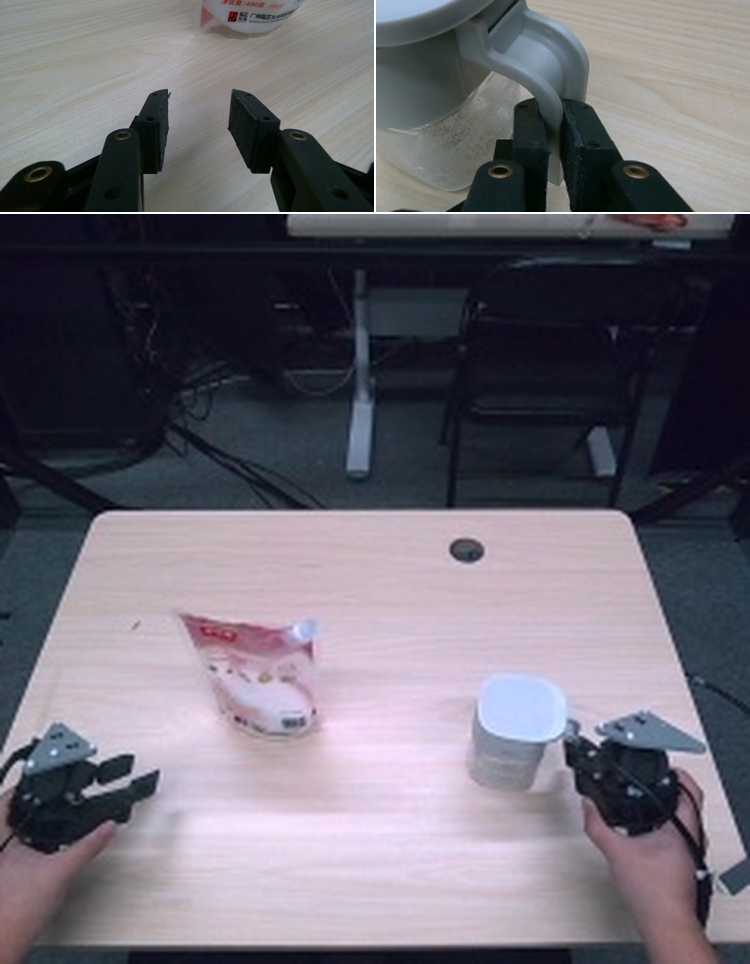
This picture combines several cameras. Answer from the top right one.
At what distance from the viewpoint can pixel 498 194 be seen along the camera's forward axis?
6.2 centimetres

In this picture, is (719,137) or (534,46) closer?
(534,46)

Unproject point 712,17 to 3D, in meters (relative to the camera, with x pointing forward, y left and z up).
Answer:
(0.244, -0.112, 0.067)

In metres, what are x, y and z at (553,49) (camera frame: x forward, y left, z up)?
(0.105, 0.003, 0.020)

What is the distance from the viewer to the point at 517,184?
6.6 centimetres

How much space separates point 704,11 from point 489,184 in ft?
0.781

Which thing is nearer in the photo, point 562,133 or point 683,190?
point 562,133

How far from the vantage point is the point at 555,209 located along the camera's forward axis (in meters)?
0.151

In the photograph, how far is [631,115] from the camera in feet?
0.615

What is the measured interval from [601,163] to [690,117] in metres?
0.131

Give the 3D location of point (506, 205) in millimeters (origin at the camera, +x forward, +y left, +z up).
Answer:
(59, 11, -20)

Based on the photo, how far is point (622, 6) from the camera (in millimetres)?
244

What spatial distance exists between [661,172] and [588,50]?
0.093 meters

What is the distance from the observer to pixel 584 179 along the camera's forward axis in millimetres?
78

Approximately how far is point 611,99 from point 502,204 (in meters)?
0.141

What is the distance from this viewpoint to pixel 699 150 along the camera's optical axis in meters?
0.179

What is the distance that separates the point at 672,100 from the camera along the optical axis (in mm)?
196

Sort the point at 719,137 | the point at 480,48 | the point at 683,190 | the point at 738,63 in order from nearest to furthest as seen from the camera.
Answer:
the point at 480,48 < the point at 683,190 < the point at 719,137 < the point at 738,63

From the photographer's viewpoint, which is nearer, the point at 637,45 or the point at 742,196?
the point at 742,196

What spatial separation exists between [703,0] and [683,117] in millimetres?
118

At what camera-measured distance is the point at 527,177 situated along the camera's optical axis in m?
0.077

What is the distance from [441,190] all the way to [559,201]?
0.061m

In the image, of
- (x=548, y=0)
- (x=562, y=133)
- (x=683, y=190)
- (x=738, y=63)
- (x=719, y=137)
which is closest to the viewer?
(x=562, y=133)
